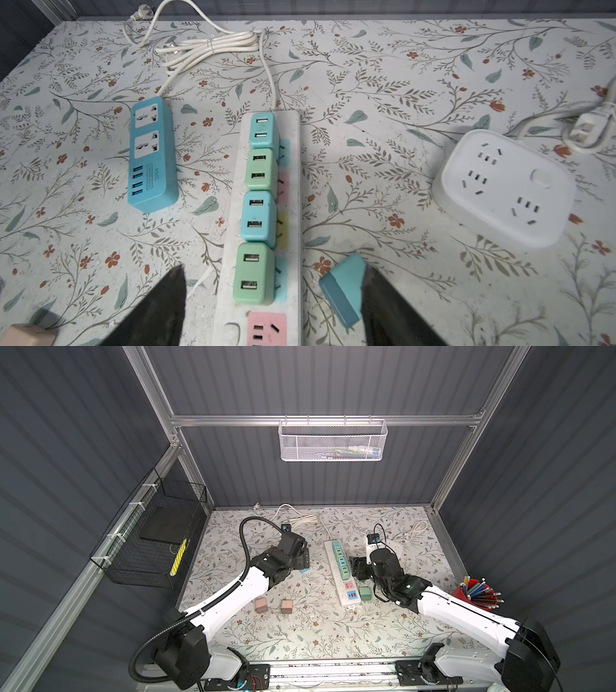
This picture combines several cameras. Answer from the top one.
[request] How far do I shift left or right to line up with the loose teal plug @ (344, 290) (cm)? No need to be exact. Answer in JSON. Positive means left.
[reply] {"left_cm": -6}
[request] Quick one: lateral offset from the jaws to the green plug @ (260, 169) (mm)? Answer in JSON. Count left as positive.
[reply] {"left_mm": 10}
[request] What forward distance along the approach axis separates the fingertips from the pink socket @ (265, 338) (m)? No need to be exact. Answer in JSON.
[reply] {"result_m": 0.05}
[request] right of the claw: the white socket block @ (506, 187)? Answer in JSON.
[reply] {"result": true}
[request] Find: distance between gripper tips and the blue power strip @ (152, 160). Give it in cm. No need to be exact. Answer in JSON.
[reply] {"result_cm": 27}
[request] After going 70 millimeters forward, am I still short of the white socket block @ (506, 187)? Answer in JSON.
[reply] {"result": true}
